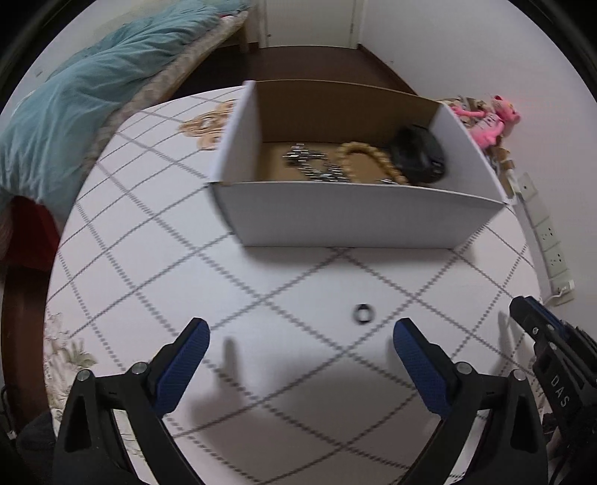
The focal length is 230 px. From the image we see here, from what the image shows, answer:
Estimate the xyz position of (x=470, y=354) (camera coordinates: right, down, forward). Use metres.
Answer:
(0.132, 0.078, 0.129)

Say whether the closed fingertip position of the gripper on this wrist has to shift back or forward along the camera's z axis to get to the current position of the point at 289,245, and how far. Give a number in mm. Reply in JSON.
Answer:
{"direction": "forward", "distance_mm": 29}

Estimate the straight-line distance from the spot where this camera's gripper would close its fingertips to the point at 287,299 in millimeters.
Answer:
19

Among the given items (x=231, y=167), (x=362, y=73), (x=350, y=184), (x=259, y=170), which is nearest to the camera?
(x=350, y=184)

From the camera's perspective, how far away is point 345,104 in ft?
0.544

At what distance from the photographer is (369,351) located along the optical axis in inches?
5.26

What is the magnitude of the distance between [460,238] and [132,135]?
0.408 metres

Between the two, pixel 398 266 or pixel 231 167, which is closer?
pixel 231 167

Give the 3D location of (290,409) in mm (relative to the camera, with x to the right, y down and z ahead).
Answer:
(-6, 97, 118)

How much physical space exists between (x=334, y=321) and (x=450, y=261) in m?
0.110

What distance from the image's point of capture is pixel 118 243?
0.162m

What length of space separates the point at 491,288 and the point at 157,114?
46.8cm

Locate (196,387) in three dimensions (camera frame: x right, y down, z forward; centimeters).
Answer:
(-6.8, 8.8, 12.1)

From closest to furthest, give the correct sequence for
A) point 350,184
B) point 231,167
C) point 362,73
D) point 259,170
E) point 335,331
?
point 350,184
point 231,167
point 335,331
point 259,170
point 362,73

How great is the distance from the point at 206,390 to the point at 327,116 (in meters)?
0.236

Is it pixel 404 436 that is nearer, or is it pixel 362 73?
pixel 404 436

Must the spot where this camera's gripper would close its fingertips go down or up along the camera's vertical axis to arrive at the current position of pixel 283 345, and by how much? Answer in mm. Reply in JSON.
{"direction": "down", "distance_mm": 23}

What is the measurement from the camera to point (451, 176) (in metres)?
0.156

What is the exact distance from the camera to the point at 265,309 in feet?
0.474

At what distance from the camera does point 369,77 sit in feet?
3.893

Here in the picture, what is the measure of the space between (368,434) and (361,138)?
0.247 metres

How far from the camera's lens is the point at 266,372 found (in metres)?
0.128

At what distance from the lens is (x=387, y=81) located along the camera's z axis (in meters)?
1.183

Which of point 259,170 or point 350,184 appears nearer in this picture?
point 350,184

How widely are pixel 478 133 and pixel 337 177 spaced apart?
2.384 feet

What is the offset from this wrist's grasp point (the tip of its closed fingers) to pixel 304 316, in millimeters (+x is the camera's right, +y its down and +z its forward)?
(3, 6, 12)

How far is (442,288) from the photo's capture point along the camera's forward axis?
0.495ft
